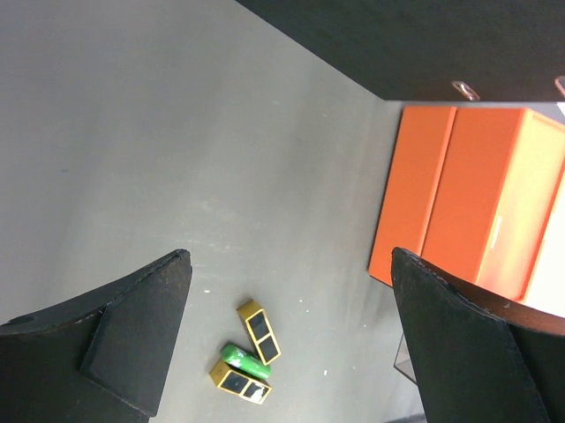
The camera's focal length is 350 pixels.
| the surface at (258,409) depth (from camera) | 44 cm |
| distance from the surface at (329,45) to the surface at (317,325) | 34 cm |
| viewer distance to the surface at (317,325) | 46 cm |
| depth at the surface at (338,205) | 43 cm |
